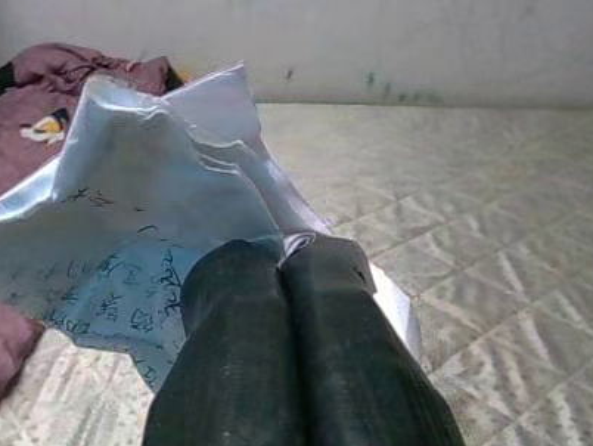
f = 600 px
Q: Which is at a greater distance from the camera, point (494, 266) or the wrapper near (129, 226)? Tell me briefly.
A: Probably point (494, 266).
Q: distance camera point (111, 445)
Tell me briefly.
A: Roughly 545mm.
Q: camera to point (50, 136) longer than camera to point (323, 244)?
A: Yes
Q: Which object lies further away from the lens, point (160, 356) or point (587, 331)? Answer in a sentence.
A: It would be point (587, 331).
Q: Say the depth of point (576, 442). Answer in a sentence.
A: It's roughly 575mm from the lens.
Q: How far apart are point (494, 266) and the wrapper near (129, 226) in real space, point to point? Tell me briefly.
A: 776mm or so.
